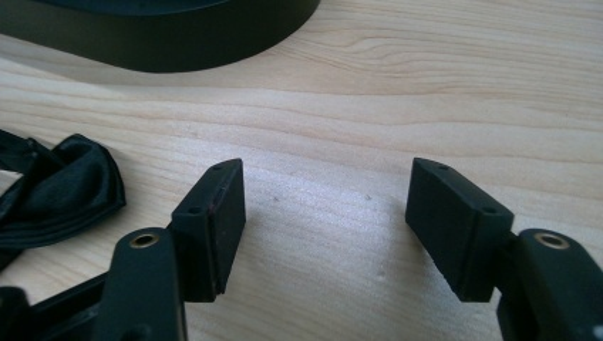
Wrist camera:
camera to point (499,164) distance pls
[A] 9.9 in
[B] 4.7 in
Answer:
B
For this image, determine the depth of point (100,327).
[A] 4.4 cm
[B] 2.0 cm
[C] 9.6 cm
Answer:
A
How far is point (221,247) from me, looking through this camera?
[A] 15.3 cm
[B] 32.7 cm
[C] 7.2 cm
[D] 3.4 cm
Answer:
C
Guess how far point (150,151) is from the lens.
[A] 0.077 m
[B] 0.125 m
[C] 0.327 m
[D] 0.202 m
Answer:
B
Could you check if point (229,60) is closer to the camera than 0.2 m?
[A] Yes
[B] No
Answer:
A
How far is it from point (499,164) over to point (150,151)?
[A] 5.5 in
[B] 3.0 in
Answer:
A
